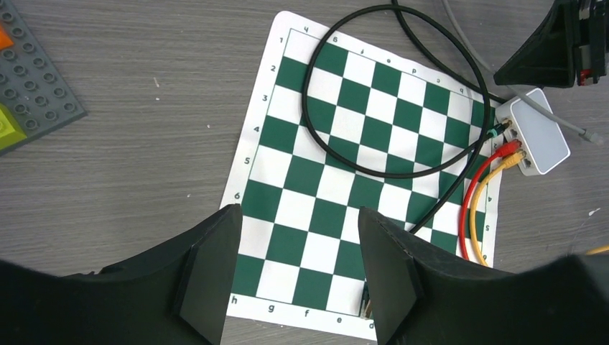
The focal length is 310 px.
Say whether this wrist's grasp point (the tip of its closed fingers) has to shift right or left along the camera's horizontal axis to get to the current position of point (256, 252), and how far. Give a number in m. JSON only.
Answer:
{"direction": "left", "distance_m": 0.045}

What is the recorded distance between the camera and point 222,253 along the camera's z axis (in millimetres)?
114

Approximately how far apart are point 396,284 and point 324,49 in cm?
33.2

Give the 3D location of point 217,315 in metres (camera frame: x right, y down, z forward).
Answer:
(-0.031, 0.050, 0.109)

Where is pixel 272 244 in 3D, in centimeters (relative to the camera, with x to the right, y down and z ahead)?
(-3.2, 7.2, 31.5)

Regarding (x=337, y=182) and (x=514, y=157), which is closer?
(x=337, y=182)

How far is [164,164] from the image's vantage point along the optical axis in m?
0.30

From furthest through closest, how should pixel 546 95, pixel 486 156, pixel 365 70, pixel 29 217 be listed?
pixel 546 95 → pixel 486 156 → pixel 365 70 → pixel 29 217

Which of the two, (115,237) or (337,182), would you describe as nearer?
(115,237)

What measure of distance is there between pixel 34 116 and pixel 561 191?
62.6cm

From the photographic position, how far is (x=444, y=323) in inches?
2.39

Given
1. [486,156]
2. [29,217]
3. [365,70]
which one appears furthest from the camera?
[486,156]

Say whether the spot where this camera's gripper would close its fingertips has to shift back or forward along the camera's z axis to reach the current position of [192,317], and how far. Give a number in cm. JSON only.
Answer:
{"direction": "back", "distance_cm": 6.5}

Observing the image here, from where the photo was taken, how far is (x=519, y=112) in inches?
15.67

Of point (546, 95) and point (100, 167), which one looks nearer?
point (100, 167)

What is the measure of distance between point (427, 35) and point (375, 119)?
152 millimetres

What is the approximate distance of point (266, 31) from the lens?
352 millimetres

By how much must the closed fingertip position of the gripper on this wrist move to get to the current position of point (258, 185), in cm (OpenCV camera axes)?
(-4.4, -0.5, 17.1)

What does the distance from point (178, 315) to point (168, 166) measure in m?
0.25

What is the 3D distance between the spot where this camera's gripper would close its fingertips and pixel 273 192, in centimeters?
17.7

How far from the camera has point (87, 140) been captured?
28.6cm

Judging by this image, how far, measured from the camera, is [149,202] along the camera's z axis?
29.1 cm

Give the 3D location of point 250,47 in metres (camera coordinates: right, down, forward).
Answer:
(-0.060, -0.139, 0.344)

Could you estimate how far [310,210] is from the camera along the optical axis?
0.33m

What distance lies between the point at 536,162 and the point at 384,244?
407 millimetres

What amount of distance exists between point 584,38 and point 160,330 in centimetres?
41.3

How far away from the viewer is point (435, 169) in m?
0.35
